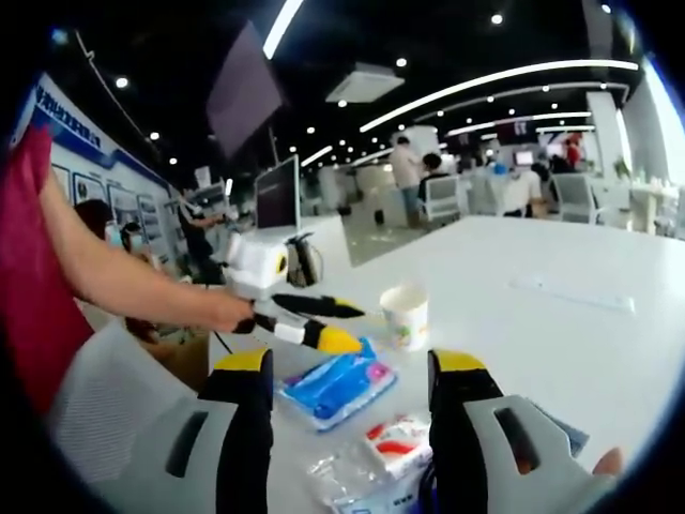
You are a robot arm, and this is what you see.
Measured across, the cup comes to 0.057 m.
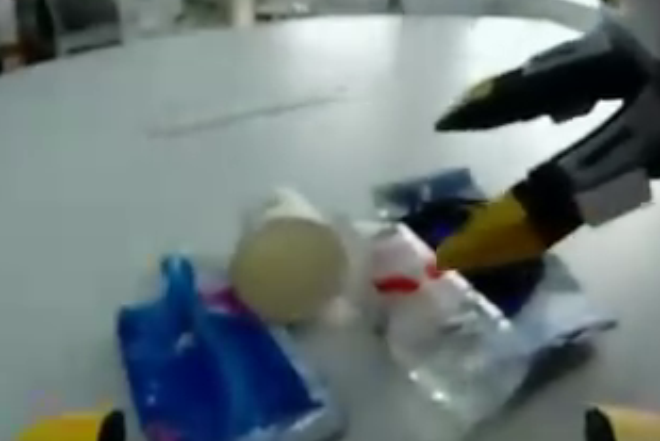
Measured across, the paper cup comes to 0.074 m.
